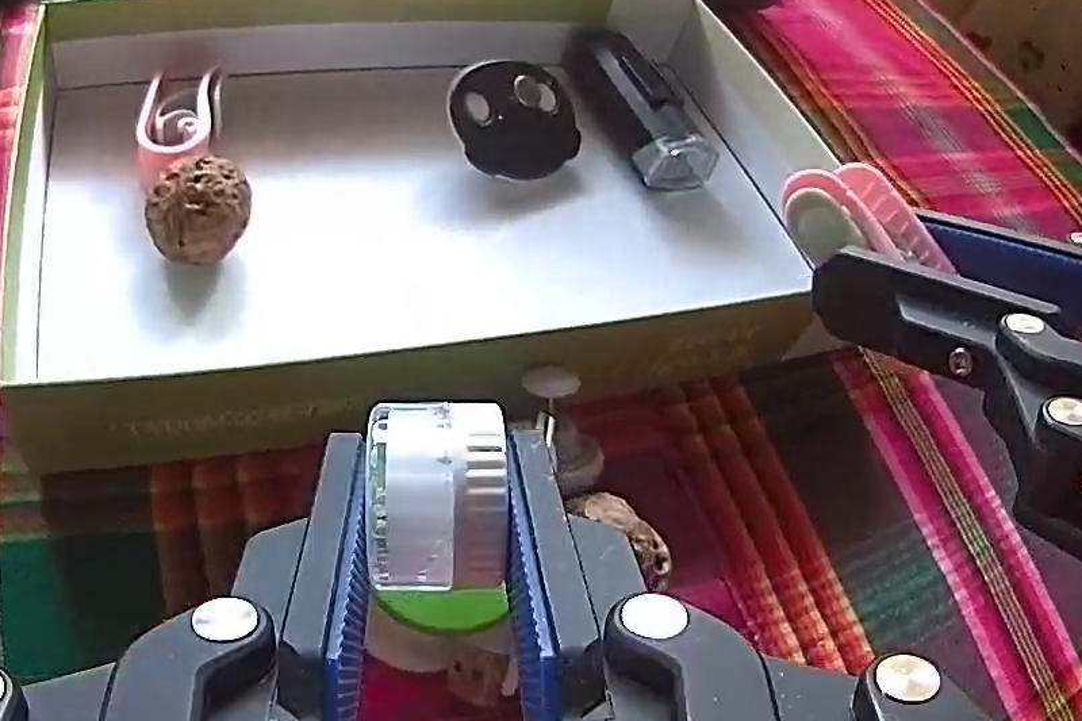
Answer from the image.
Q1. Tapping the walnut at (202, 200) on its left edge sends it which way, away from the centre or toward the centre of the image?
A1. Toward the centre

Q2. Which way, left or right, is the correct direction to pan the camera to centre the walnut?
A2. Left

